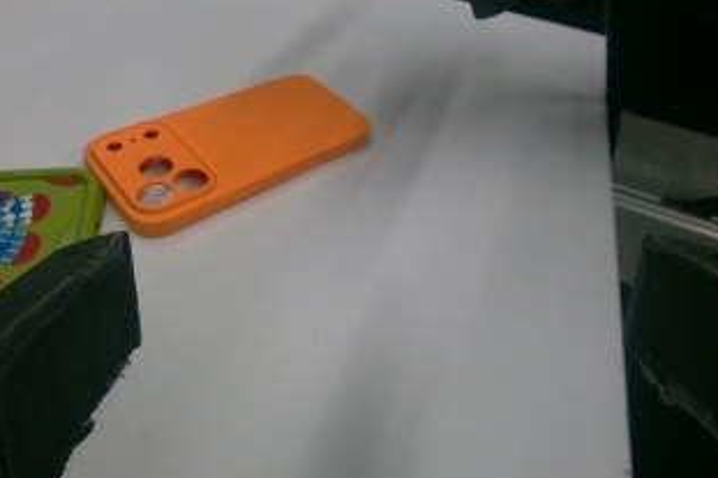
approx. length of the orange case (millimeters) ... 152
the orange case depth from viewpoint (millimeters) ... 257
